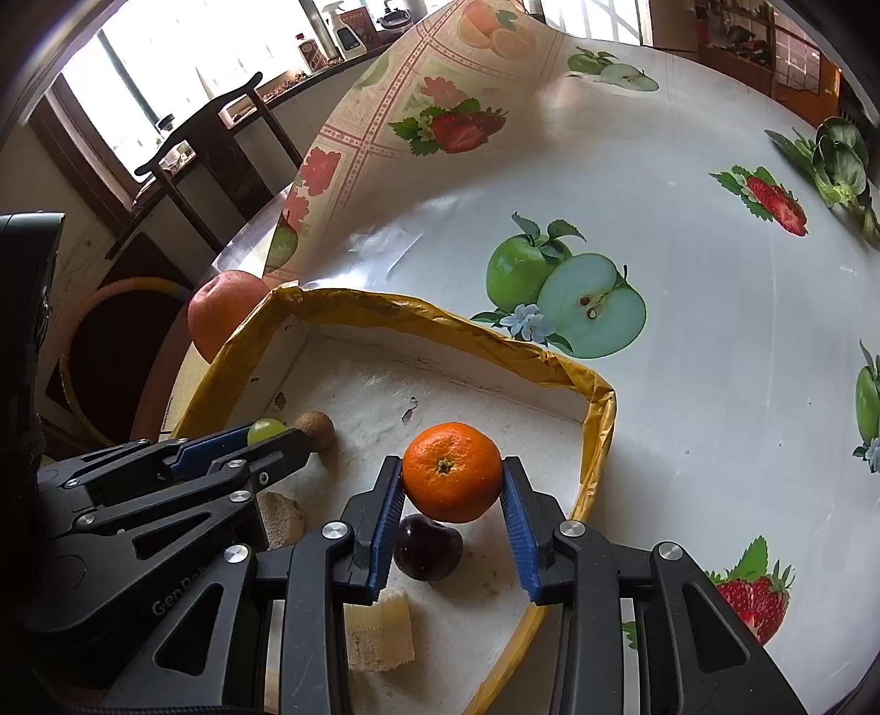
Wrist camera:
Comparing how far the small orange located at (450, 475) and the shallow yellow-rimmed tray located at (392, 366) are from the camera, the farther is the shallow yellow-rimmed tray.
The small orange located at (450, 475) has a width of 3.2 centimetres.
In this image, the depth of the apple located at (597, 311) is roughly 15.8 centimetres.
